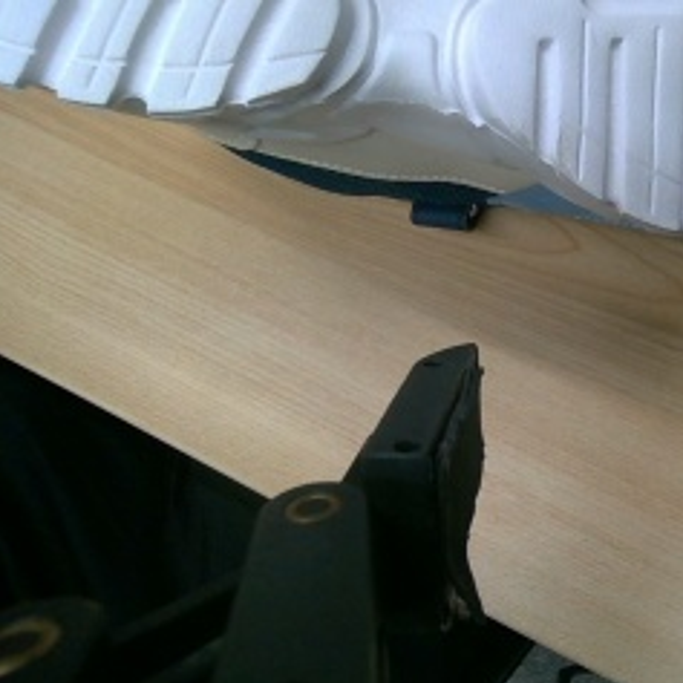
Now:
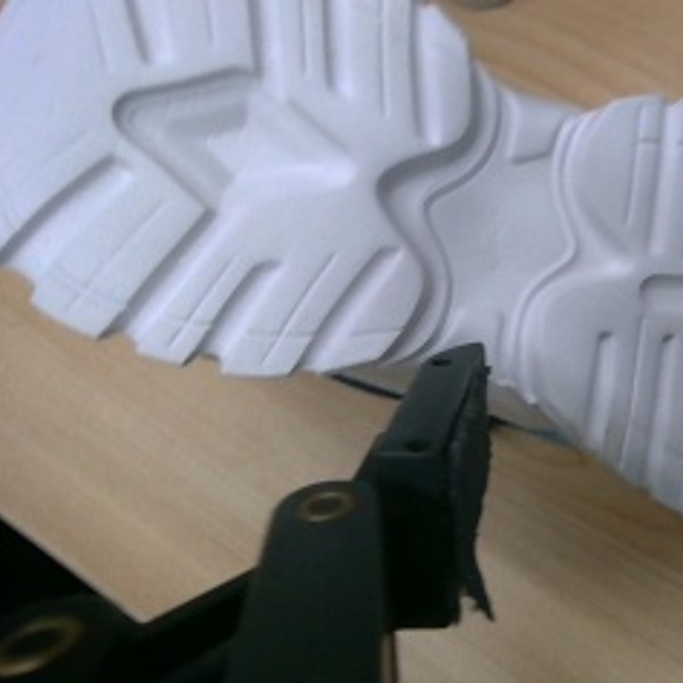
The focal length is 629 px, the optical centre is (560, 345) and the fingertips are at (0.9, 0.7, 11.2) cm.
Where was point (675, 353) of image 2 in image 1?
[626, 57]
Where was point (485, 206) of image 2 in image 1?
out of view
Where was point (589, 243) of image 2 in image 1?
out of view
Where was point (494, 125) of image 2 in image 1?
out of view
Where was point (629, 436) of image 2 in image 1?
[585, 147]
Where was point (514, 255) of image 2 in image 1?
out of view
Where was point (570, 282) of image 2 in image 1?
out of view
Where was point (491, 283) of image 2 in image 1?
[418, 6]
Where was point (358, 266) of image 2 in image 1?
out of view
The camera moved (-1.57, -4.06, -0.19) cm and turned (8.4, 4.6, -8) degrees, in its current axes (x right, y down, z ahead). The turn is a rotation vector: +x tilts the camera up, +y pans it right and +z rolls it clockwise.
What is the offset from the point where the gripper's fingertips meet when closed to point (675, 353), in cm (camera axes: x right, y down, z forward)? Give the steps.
In image 1: (626, 57)
Lens distortion: small
With the camera's turn undone = (626, 57) rotated by (-8.4, -4.6, 8) degrees = (604, 171)
Disparity in y = 171 - 353 = -182 px
Pixels from centre = 171 - 345 = -174 px
Depth = (focal length * move down - pixels from centre * move ahead) / disparity = (629 * (-4.06) - (-174) * (-0.19)) / (-182) = (-2553.74 - 33.06) / (-182) = -2586.8 / (-182) = 14.2 cm
Right of the camera = (x - centre x) * depth / focal length = (675 - 560) * 14.2 / 629 = 2.6 cm
Down from the camera = (y - centre y) * depth / focal length = (353 - 345) * 14.2 / 629 = 0.2 cm
From the fingertips = (right, down, depth) - fingertips = (2.6, 0.2, 14.2) - (0.9, 0.7, 11.2) = (1.7, -0.5, 3.0) cm
Would closing now pinch that exact spot? no
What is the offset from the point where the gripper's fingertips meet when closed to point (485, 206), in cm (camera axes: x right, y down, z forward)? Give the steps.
In image 1: out of view, so can't triangulate
Estimated depth ≈ 13.5 cm
Right of the camera = (x - centre x) * depth / focal length = (485 - 560) * 13.5 / 629 = -1.6 cm
Down from the camera = (y - centre y) * depth / focal length = (206 - 345) * 13.5 / 629 = -3.0 cm
From the fingertips = (right, down, depth) - fingertips = (-1.6, -3.0, 13.5) - (0.9, 0.7, 11.2) = (-2.5, -3.7, 2.3) cm
Would closing now pinch that exact spot? no
